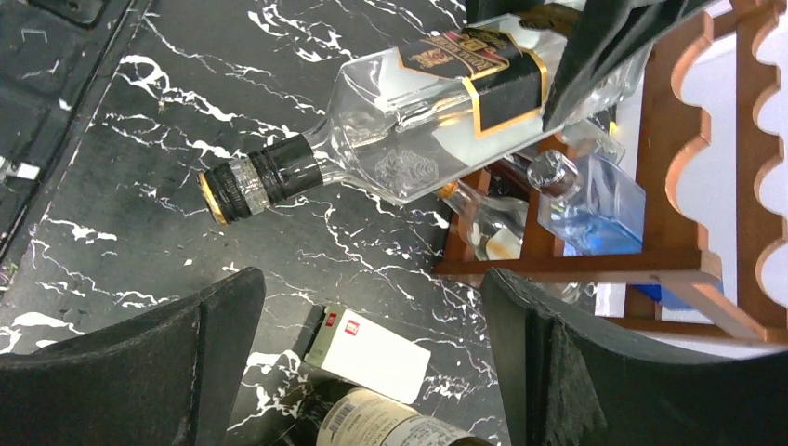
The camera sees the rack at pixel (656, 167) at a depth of 0.309 m.
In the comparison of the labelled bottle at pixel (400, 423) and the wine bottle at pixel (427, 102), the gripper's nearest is the wine bottle.
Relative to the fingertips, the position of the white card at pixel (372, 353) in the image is lower.
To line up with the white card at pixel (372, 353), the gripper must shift left.
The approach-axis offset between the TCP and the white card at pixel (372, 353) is 0.067 m.
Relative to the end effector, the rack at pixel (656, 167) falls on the right.
